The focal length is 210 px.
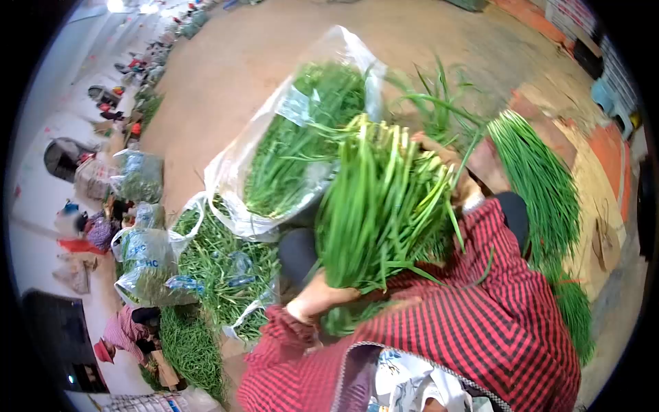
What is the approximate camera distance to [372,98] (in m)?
0.445

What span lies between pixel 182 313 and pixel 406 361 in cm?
173.1

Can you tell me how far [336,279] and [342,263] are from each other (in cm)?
3.4

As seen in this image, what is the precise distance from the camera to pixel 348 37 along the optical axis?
15.17 inches

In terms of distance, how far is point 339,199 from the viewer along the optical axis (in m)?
0.301

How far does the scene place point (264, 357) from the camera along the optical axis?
0.942ft

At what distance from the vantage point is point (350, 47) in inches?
15.67

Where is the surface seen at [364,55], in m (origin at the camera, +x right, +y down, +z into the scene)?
(0.077, -0.368, 0.401)

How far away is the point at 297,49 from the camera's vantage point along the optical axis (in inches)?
58.02

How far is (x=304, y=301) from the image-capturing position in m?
0.333

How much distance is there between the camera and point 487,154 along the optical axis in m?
0.466

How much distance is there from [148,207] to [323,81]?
1.892 m

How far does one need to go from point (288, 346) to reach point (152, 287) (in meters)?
1.124

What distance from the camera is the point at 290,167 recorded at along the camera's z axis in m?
0.574

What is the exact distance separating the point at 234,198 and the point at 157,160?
6.979ft

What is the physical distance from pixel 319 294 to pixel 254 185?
1.387 feet

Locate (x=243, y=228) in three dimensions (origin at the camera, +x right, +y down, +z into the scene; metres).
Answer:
(-0.273, 0.059, 0.609)

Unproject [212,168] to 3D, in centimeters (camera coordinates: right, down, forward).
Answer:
(-35.3, -11.8, 54.1)
